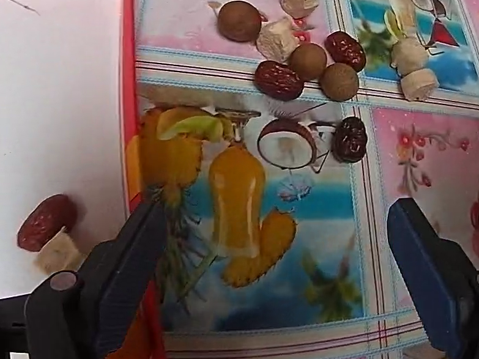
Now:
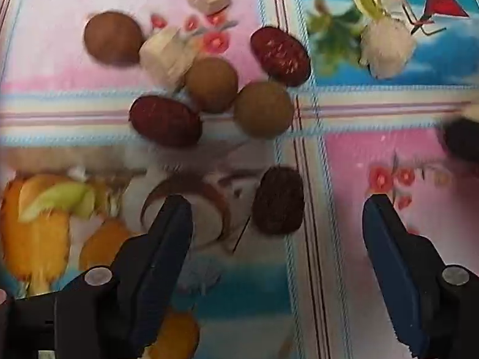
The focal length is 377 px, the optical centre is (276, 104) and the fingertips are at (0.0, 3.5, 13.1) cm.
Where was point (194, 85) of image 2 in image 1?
[299, 60]
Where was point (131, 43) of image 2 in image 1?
[256, 26]
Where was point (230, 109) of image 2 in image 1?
[316, 79]
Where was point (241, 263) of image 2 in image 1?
[323, 181]
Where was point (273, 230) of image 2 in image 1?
[345, 161]
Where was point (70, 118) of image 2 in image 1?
[202, 70]
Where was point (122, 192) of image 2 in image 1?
[243, 125]
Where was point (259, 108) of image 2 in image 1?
[339, 82]
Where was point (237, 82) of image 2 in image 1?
[325, 63]
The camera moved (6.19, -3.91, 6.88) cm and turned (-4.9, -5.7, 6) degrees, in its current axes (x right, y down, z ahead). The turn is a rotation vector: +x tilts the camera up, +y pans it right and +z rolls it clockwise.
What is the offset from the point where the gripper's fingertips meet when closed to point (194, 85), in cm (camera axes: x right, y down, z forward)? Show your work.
In image 1: (299, 60)
Lens distortion: small
With the camera's turn undone = (299, 60) rotated by (4.9, 5.7, -6) degrees = (331, 22)
Shift in x = 331 - 194 = 137 px
Pixels from centre = 331 - 276 = 55 px
Depth = (focal length * move right - pixels from centre * move ahead) / shift = (377 * 6.19 - 55 * 6.88) / 137 = (2333.63 - 378.4) / 137 = 1955.23 / 137 = 14.3 cm
Right of the camera = (x - centre x) * depth / focal length = (194 - 276) * 14.3 / 377 = -3.1 cm
Down from the camera = (y - centre y) * depth / focal length = (85 - 104) * 14.3 / 377 = -0.7 cm
Offset = (right, down, depth) - fingertips = (-3.1, -0.7, 14.3) - (0.0, 3.5, 13.1) = (-3.1, -4.2, 1.2) cm
If I closed now, would that point be between the fingertips? no
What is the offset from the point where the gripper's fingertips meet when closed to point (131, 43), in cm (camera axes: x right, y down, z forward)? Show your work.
In image 1: (256, 26)
Lens distortion: significant, but it mostly cancels in the depth
With the camera's turn undone = (256, 26) rotated by (4.9, 5.7, -6) degrees = (284, -8)
Shift in x = 284 - 131 = 153 px
Pixels from centre = 284 - 276 = 8 px
Depth = (focal length * move right - pixels from centre * move ahead) / shift = (377 * 6.19 - 8 * 6.88) / 153 = (2333.63 - 55.04) / 153 = 2278.59 / 153 = 14.9 cm
Right of the camera: about -6.1 cm
Down from the camera: about -2.6 cm
Offset = (right, down, depth) - fingertips = (-6.1, -2.6, 14.9) - (0.0, 3.5, 13.1) = (-6.1, -6.1, 1.8) cm
If I closed now, would that point be between the fingertips? no
